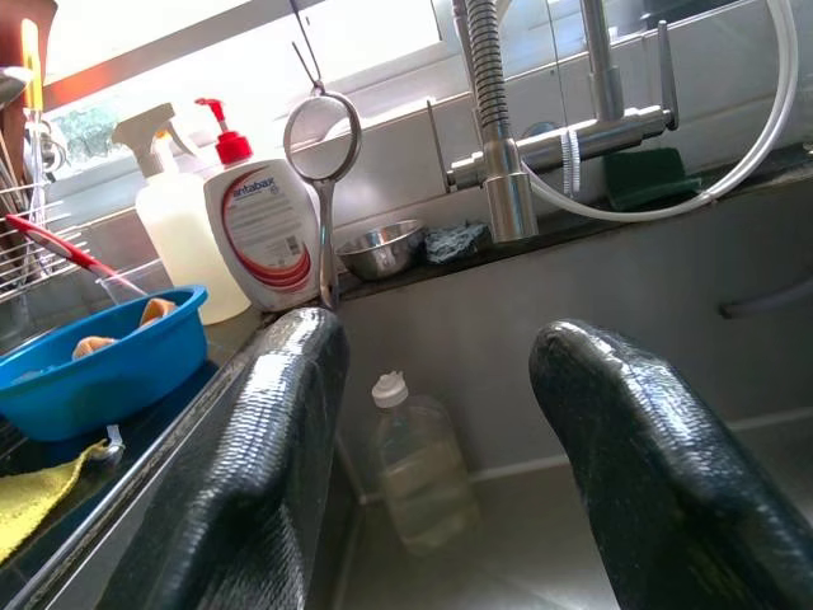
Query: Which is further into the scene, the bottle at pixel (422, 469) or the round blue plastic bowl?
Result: bottle
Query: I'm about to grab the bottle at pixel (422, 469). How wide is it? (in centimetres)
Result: 7.3
